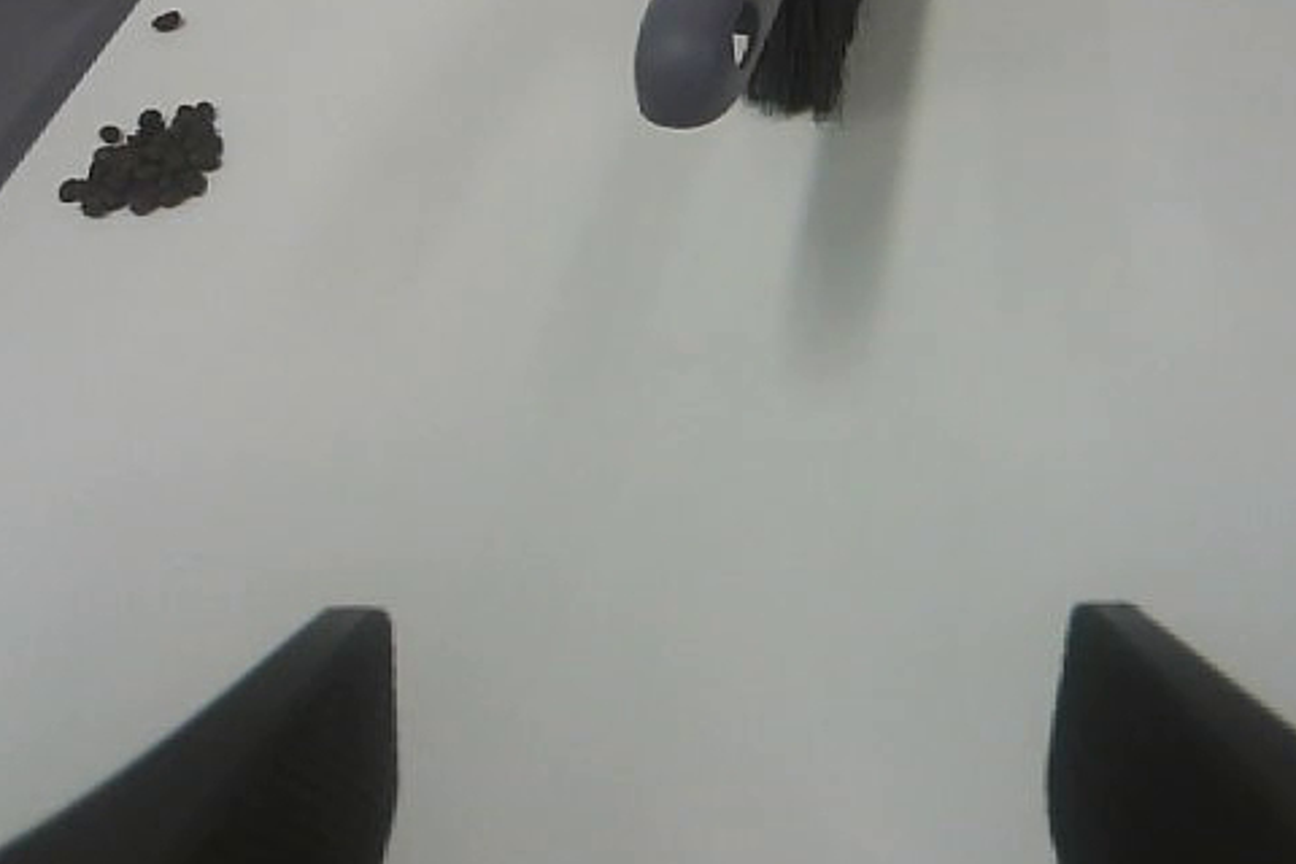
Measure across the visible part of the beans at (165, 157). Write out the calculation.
True span ≈ 5.9 cm
Edges: (64, 180), (222, 145)
Apparent span = sqrt((222 - 64)^2 + (180 - 145)^2) = 162 px
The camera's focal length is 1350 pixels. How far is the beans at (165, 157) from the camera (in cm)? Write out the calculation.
Distance = focal length * true span / apparent span = 1350 * 5.9 / 162 = 49.2 cm
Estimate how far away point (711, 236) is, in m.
0.466
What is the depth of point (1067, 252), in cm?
44.8
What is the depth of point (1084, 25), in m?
0.522
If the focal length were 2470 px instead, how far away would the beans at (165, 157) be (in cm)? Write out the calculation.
Distance = focal length * true span / apparent span = 2470 * 5.9 / 162 = 90.0 cm
